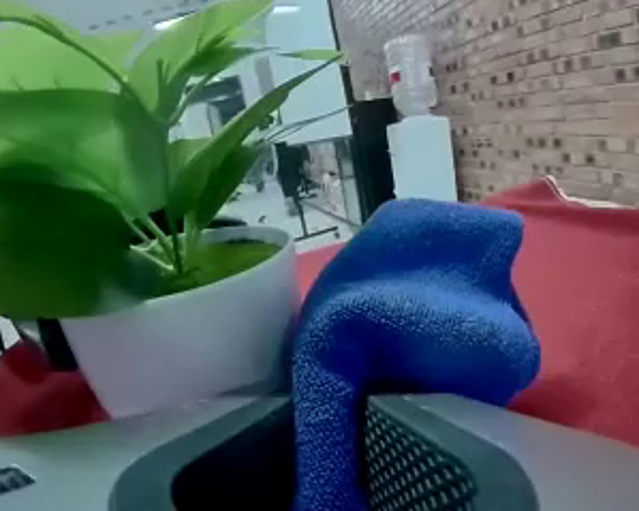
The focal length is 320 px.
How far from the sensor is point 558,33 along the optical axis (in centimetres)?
97.1

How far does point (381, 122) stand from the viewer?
232.3 centimetres

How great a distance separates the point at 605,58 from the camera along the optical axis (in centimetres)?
83.5

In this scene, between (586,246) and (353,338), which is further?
(586,246)

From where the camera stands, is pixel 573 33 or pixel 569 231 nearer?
pixel 569 231

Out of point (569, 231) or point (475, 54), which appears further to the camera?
point (475, 54)

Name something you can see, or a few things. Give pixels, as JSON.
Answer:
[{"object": "cloth", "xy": [407, 302]}]

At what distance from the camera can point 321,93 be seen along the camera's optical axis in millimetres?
1595

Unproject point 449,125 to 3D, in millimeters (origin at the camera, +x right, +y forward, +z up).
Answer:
(847, 1904, 838)

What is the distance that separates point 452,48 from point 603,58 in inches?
38.53

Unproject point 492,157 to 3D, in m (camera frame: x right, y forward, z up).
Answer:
(0.982, 1.643, 0.546)

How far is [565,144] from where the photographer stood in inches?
45.74

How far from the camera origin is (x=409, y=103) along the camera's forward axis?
1.809 metres

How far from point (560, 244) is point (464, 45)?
5.990ft

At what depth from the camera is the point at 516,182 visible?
5.008ft

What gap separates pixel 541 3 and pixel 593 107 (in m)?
0.517

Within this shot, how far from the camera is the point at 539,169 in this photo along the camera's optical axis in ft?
4.445

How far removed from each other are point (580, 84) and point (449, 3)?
97.6 centimetres
